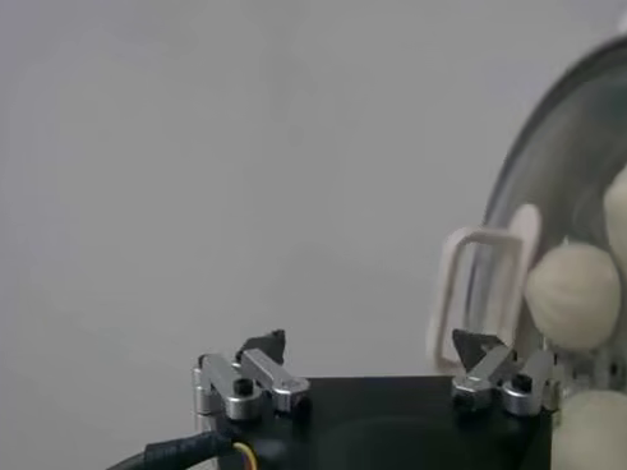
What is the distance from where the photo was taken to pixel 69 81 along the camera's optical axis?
59.5cm

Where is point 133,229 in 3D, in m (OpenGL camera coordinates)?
(-0.247, 0.008, -0.600)

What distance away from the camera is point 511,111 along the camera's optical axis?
20.01 inches

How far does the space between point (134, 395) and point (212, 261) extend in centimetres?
23.1

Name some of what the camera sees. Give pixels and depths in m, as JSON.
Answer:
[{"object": "steamed baozi", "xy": [572, 293], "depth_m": 0.270}]

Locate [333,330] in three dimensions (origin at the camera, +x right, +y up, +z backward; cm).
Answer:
(2.9, -13.0, -57.2)

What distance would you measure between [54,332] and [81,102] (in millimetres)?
328

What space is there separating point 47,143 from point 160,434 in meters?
0.44

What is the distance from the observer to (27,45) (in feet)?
1.97

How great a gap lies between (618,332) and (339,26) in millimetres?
448

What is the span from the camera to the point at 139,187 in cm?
59.3

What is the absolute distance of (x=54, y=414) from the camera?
2.109ft

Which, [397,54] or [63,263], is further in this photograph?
[63,263]

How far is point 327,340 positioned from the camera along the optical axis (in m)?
0.57

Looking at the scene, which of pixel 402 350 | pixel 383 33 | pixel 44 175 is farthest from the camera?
pixel 44 175

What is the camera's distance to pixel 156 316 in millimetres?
607

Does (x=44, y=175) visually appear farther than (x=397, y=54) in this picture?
Yes

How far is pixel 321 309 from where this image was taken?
572mm
